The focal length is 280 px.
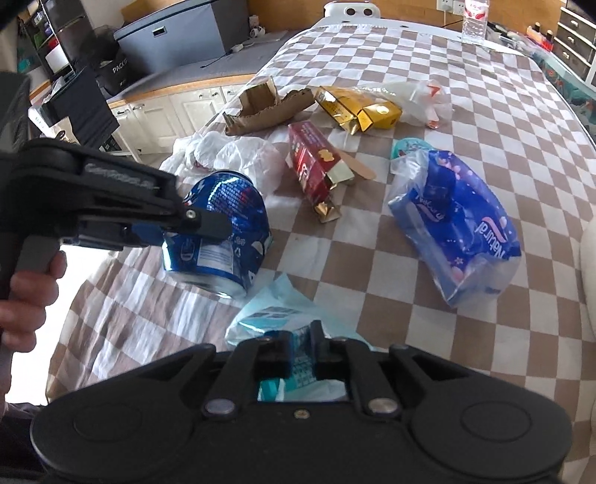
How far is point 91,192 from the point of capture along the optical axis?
91 millimetres

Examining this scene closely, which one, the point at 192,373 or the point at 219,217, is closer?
the point at 192,373

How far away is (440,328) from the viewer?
0.190 meters

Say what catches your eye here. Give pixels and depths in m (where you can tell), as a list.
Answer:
- can [246, 214]: 0.206 m
- pale teal plastic wrapper [276, 317]
- checkered tablecloth [373, 261]: 0.224 m

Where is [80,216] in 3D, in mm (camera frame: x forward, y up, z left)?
(103, 21, 110)

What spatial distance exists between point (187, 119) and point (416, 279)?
4.921 feet

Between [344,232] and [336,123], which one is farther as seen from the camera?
[336,123]

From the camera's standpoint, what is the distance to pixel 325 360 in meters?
0.089

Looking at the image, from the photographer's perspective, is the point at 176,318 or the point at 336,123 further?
the point at 336,123

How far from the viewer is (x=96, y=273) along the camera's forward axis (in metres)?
0.241

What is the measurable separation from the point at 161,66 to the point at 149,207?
1.665 m

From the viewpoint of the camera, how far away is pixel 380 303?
20.6 cm

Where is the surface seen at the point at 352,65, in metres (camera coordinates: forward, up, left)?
(0.411, 0.353, -0.089)

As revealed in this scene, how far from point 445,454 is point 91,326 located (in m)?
0.306

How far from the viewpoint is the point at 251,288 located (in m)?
0.225

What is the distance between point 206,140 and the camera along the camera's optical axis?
251 mm

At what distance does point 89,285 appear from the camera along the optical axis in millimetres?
233

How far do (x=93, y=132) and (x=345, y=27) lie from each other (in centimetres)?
138.0
